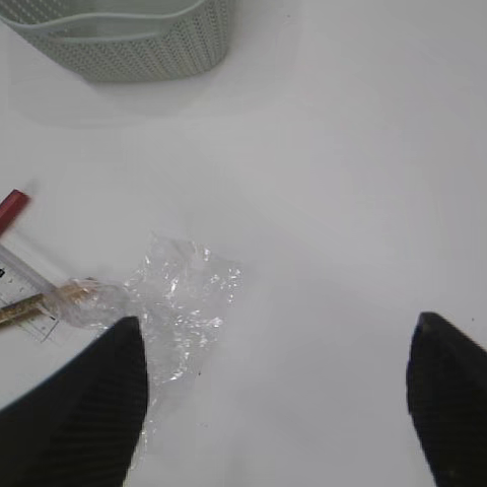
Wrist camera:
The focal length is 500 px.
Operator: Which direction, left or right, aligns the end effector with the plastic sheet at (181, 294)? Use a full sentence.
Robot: The plastic sheet at (181, 294) is positioned to the gripper's left.
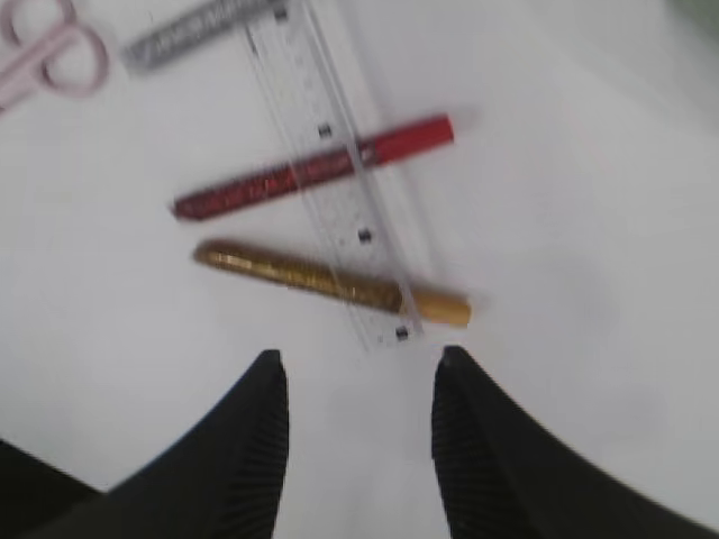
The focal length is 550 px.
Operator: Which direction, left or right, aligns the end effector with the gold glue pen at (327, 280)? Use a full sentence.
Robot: The gold glue pen at (327, 280) is positioned to the gripper's left.
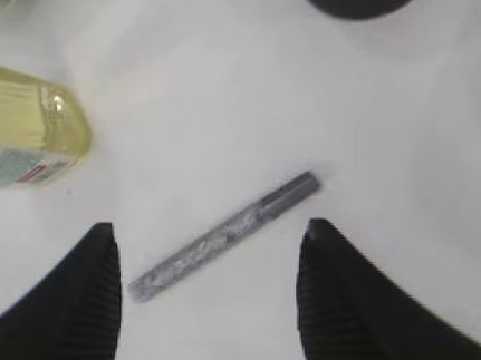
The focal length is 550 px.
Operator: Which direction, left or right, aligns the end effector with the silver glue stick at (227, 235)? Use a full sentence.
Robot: The silver glue stick at (227, 235) is positioned to the gripper's right.
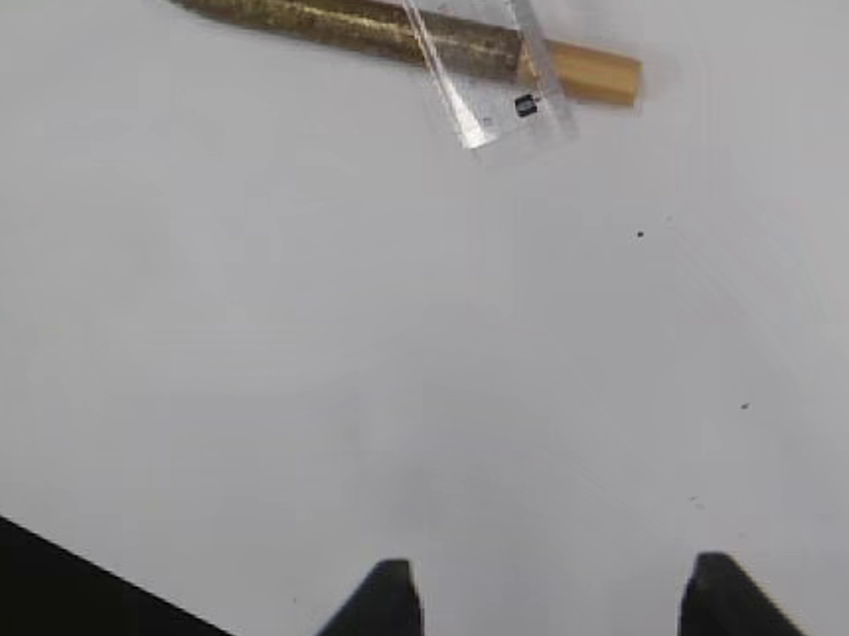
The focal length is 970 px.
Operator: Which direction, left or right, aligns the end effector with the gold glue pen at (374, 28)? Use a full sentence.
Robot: The gold glue pen at (374, 28) is positioned to the gripper's left.
